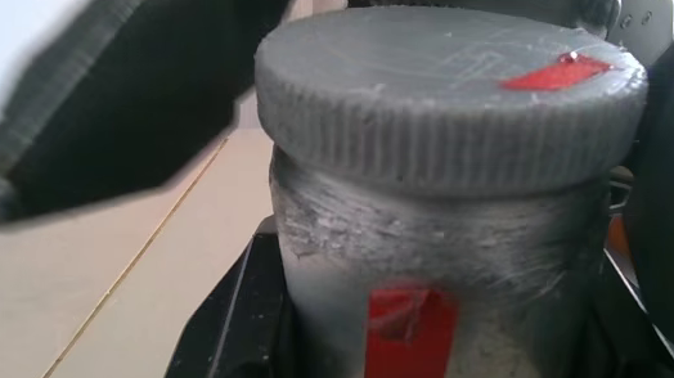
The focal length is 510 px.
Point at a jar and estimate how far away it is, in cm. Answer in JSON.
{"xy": [444, 304], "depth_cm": 5.6}
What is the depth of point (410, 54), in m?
0.060
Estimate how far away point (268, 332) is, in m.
0.062
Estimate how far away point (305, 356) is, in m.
0.068
